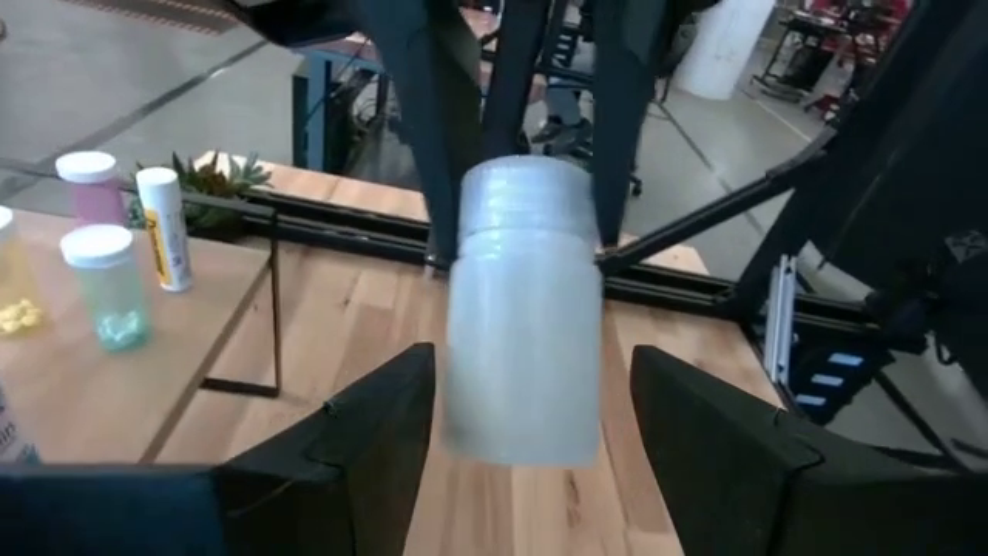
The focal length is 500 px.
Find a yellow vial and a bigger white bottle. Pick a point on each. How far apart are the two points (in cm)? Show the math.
Yellow vial: at (19, 292), depth: about 25.0 cm
Bigger white bottle: at (527, 300), depth: about 9.8 cm
Offset across the image: about 24.7 cm
Depth offset = 25.0 - 9.8 = 15.2 cm
Straight-line distance = sqrt(offset across the image^2 + depth offset^2) = sqrt(24.7^2 + 15.2^2) = 29.0 cm
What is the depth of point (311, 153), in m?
1.73
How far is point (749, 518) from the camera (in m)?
0.07
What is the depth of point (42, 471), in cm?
3.5
